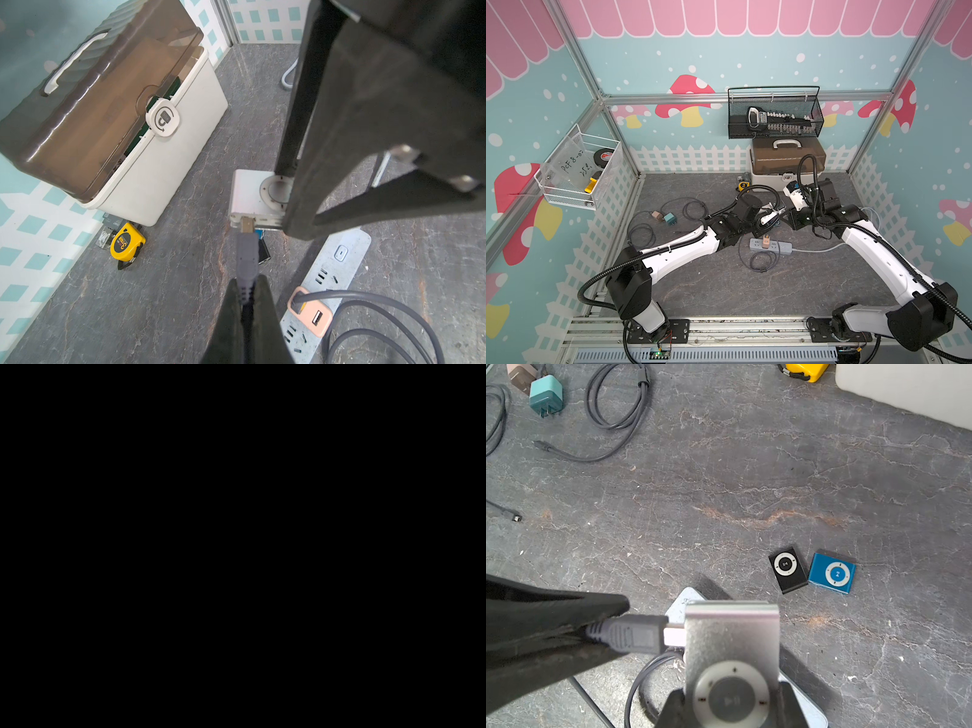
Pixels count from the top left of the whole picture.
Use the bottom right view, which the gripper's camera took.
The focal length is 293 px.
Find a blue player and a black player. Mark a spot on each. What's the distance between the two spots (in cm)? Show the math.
Blue player: pixel (832, 572), depth ~ 28.8 cm
Black player: pixel (787, 568), depth ~ 30.4 cm
Difference across the image ~ 4.2 cm
Depth difference = 30.4 - 28.8 = 1.6 cm
Straight-line distance = sqrt(difference across the image**2 + depth difference**2) = sqrt(4.2**2 + 1.6**2) = 4.5 cm
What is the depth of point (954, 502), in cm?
28.9
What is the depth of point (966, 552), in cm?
27.6
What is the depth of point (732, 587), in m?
0.321
